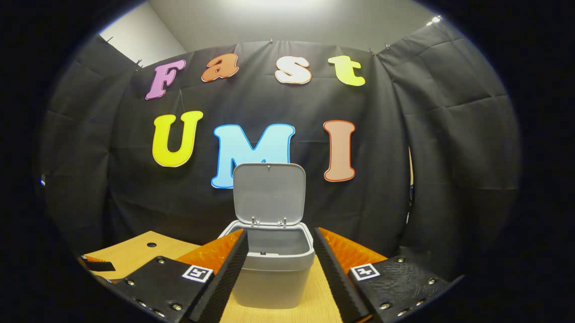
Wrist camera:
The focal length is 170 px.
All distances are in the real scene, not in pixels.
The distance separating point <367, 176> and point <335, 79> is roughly 57.0 cm.
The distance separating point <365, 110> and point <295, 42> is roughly 65.2 cm.
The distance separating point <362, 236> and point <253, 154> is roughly 67.9 cm.
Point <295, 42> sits 73.8 cm from the camera.
